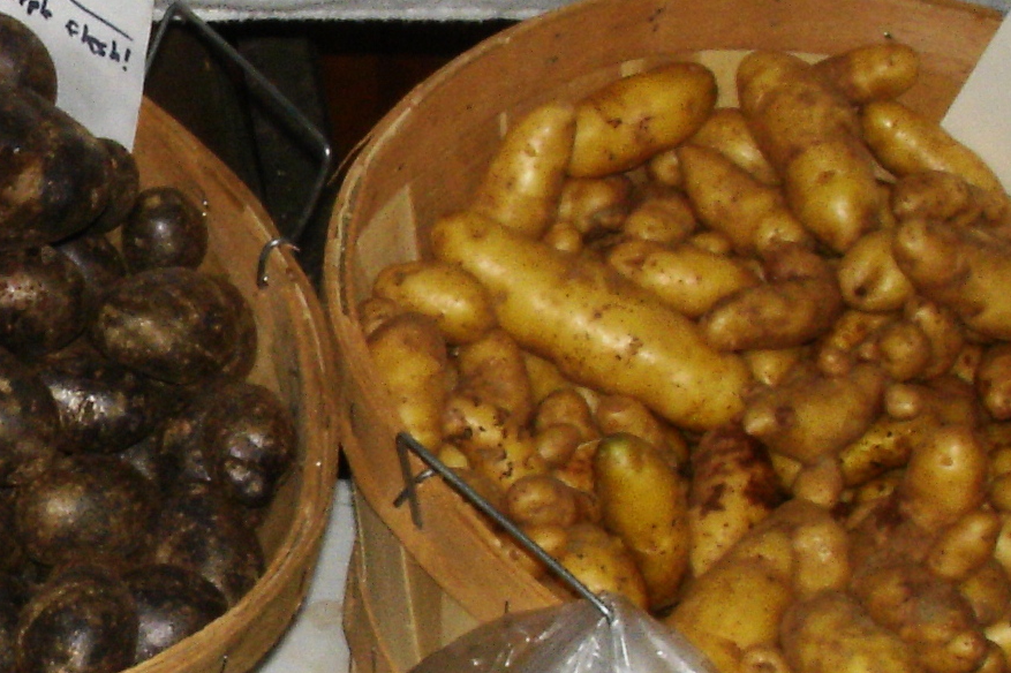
lens-to-yellow fingerling potato at pixel (596, 325) distance: 99.1 cm.
the yellow fingerling potato at pixel (596, 325) aperture needed: 4.3 cm.
physical length of the yellow fingerling potato at pixel (596, 325): 13.9 cm.
